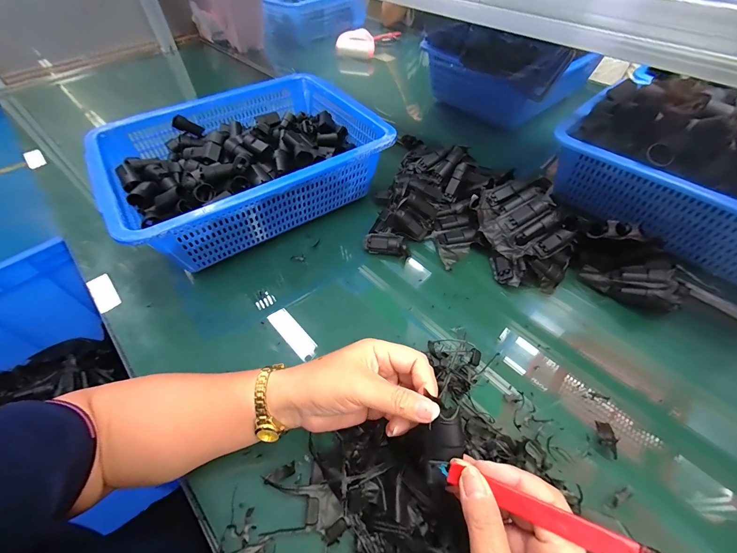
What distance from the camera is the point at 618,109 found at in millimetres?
475

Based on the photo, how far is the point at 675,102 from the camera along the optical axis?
462 millimetres

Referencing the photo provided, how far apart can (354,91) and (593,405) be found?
1105 mm

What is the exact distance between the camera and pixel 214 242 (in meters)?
0.43

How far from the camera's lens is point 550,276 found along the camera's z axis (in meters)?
0.43

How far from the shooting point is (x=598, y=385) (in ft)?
2.32

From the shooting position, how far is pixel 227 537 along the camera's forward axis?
0.28 m

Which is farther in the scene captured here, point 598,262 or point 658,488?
point 658,488

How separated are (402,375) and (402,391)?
0.153ft

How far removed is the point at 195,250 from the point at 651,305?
59.3 centimetres

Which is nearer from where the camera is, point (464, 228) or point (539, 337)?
point (464, 228)

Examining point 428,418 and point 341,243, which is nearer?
point 428,418

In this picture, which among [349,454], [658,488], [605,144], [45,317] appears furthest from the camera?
[45,317]

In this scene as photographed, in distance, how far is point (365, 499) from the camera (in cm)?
28.2

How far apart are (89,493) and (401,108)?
1.33m

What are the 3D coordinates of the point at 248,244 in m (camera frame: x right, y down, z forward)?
(-0.180, -0.048, 0.473)

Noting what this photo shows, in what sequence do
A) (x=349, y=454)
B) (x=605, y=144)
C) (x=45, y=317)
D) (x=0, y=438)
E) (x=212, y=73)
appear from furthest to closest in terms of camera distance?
(x=212, y=73) → (x=45, y=317) → (x=605, y=144) → (x=349, y=454) → (x=0, y=438)

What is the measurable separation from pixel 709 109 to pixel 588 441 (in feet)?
1.53

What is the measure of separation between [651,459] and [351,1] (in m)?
1.51

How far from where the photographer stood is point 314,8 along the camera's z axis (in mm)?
1057

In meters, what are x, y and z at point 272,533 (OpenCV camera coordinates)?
(-0.085, 0.227, 0.280)

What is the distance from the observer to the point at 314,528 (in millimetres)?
280

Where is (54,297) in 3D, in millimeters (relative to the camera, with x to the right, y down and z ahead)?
(-625, 43, 630)
